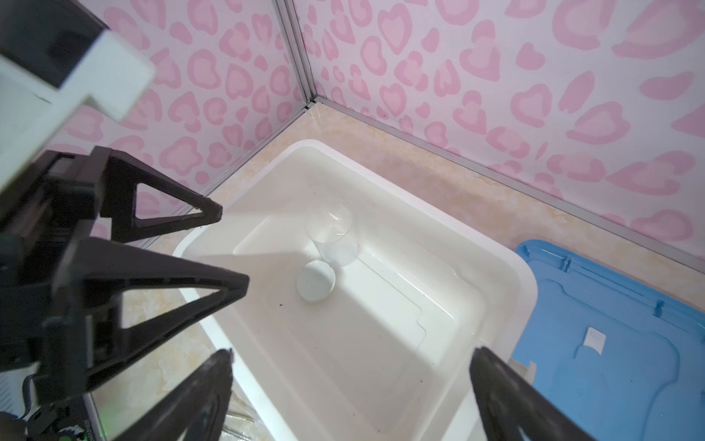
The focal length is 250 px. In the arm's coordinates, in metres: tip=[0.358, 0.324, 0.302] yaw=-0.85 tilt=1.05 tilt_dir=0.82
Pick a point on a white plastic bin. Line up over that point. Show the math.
White plastic bin: at (351, 366)
Where the gripper would land: (384, 384)
Error right in the picture: about -0.046 m
Error up in the picture: about 0.020 m
Picture right, in the arm's axes = (cos(yaw), sin(yaw)) = (cos(-0.85), sin(-0.85)) = (0.660, -0.751)
Picture up, in the arm's axes = (-sin(yaw), cos(yaw)) = (0.751, 0.660)
Move = error right * picture right + error up * picture up = -0.046 * (0.660, -0.751) + 0.020 * (0.751, 0.660) = (-0.015, 0.048) m
Target = tip + move = (0.358, 0.324) + (-0.015, 0.048) = (0.343, 0.372) m
Length of the move = sqrt((-0.015)^2 + 0.048^2) = 0.050 m
Already lined up (within 0.02 m)? 0.050 >= 0.02, so no
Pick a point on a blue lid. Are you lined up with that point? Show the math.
Blue lid: at (630, 392)
Where the gripper would land: (384, 384)
Error right in the picture: about 0.286 m
Error up in the picture: about -0.011 m
Picture right, in the arm's axes = (cos(yaw), sin(yaw)) = (cos(-0.85), sin(-0.85)) = (0.660, -0.751)
Picture up, in the arm's axes = (-sin(yaw), cos(yaw)) = (0.751, 0.660)
Move = error right * picture right + error up * picture up = 0.286 * (0.660, -0.751) + (-0.011) * (0.751, 0.660) = (0.180, -0.222) m
Target = tip + move = (0.358, 0.324) + (0.180, -0.222) = (0.538, 0.102) m
Length of the move = sqrt(0.180^2 + (-0.222)^2) = 0.286 m
Lined up (within 0.02 m)? 0.286 >= 0.02, so no
